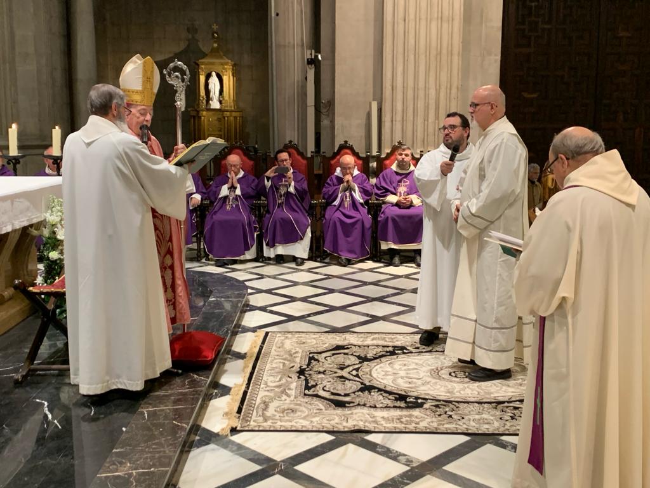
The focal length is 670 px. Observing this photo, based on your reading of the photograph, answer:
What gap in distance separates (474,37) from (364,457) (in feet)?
25.1

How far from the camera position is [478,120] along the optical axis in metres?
4.12

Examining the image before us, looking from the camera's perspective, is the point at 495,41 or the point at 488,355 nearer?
the point at 488,355

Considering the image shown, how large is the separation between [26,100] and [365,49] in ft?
18.0

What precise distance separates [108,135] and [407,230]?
5.20 metres

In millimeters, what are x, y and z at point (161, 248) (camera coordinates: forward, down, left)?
(4199, 26, 1018)

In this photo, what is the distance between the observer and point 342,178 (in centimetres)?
842

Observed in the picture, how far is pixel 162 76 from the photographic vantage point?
13352mm

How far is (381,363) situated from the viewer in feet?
14.8

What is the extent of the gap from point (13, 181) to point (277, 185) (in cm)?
366

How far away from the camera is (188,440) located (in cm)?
333

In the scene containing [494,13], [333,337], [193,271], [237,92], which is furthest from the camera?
[237,92]

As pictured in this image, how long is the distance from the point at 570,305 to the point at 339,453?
140 centimetres

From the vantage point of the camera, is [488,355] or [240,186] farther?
[240,186]

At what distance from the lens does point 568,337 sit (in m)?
2.40

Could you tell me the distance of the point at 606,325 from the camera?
238cm

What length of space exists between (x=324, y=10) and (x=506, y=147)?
7079mm

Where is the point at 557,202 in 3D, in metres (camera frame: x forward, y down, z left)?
(2.38, -0.15, -0.82)

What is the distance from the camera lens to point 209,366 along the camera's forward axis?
13.5 feet

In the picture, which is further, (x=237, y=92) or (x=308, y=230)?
(x=237, y=92)

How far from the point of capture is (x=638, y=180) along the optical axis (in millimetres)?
10391

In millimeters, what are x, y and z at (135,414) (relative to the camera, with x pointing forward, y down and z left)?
(3346, 846, 941)

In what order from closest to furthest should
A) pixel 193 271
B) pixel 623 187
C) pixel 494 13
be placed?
pixel 623 187 < pixel 193 271 < pixel 494 13
